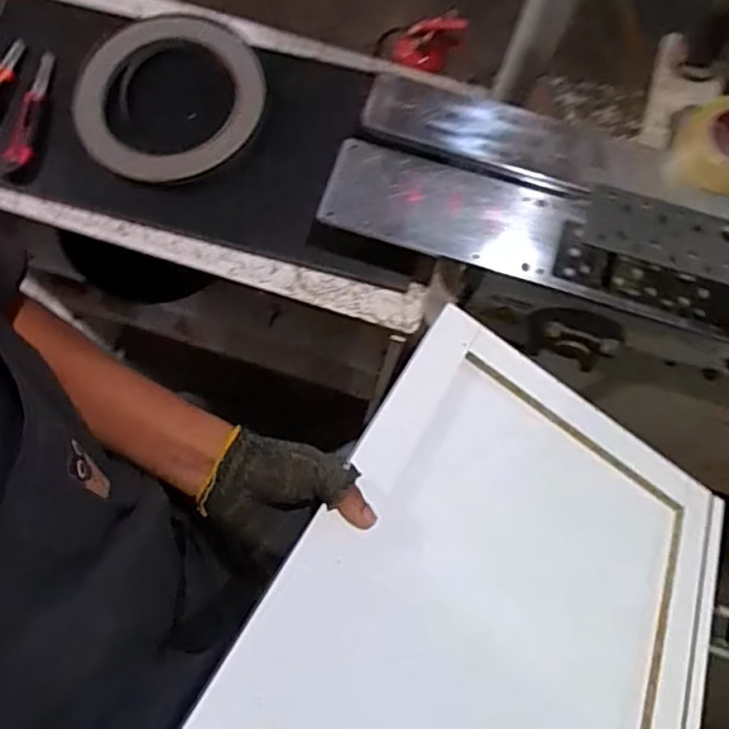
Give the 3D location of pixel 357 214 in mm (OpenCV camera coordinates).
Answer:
(-9, -191, 824)

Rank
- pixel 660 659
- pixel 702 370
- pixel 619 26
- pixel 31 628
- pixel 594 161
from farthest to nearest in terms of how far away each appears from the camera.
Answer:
pixel 619 26
pixel 702 370
pixel 594 161
pixel 660 659
pixel 31 628

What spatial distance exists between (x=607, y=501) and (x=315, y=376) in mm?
652

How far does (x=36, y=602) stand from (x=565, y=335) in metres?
0.731

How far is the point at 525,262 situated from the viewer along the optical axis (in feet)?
2.673

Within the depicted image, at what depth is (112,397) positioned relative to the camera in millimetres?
526

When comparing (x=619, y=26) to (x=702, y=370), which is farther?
(x=619, y=26)

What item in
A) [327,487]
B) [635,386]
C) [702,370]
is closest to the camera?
[327,487]

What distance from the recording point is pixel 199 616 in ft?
1.812

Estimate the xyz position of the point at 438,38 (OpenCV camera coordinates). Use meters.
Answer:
(0.165, -0.740, 1.474)

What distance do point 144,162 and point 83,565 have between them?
2.267ft

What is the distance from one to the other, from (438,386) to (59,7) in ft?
2.922

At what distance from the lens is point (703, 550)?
683 millimetres

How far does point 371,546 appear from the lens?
526 millimetres

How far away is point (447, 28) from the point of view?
4.726 ft

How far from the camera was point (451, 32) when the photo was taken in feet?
4.756

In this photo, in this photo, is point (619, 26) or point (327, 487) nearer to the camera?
point (327, 487)

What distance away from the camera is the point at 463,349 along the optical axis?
2.253ft

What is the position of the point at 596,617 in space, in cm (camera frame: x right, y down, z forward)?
(20.6, 22.6, 59.1)

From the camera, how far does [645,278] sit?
82.7 cm

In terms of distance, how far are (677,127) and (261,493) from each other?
27.84 inches

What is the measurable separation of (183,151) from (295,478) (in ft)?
1.975

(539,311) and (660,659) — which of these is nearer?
(660,659)
